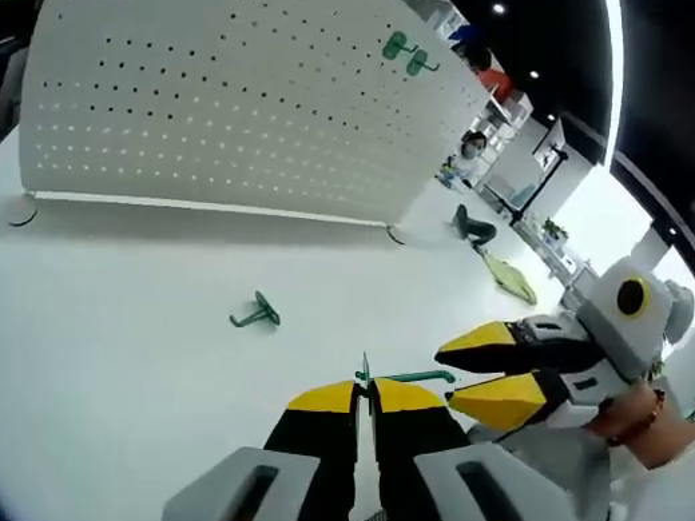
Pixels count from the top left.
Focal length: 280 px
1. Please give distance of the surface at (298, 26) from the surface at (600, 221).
227.6 in.
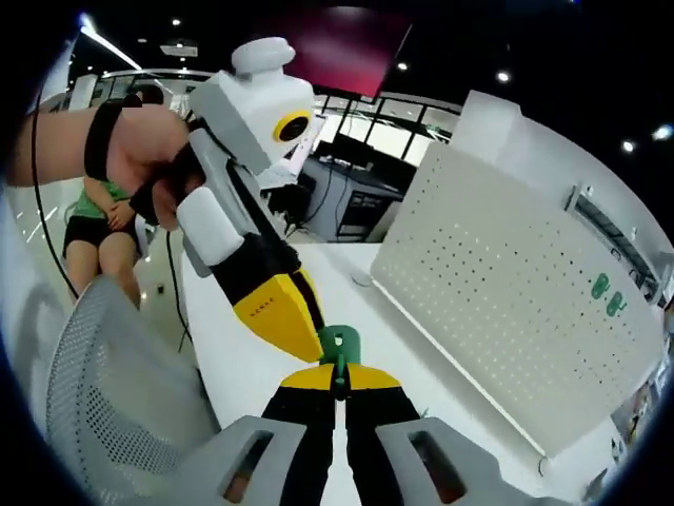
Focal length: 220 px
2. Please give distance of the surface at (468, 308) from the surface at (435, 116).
152.7 in.
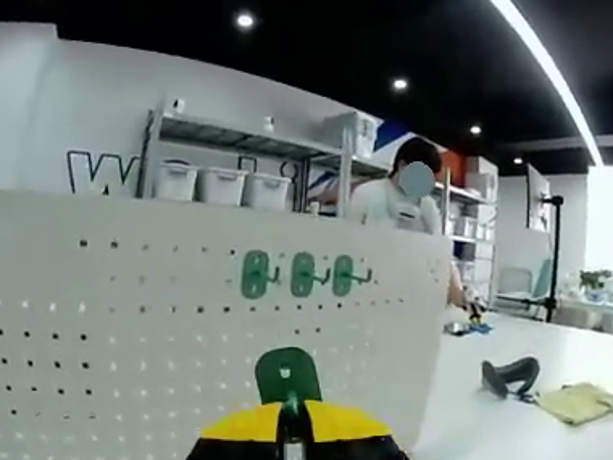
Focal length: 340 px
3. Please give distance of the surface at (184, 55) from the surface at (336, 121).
59.8 in.
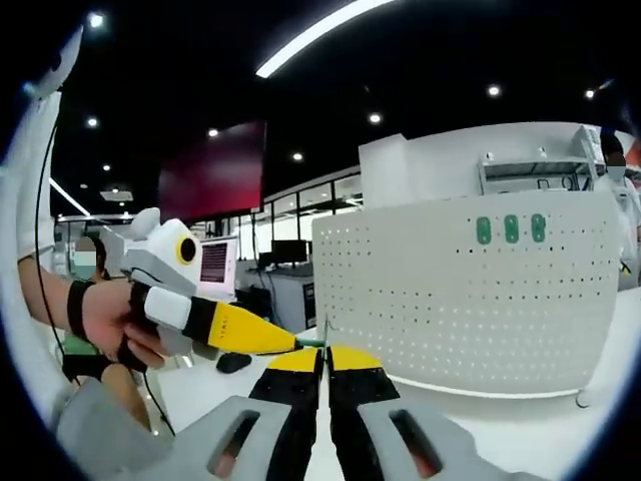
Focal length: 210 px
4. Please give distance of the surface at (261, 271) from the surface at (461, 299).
108.7 in.
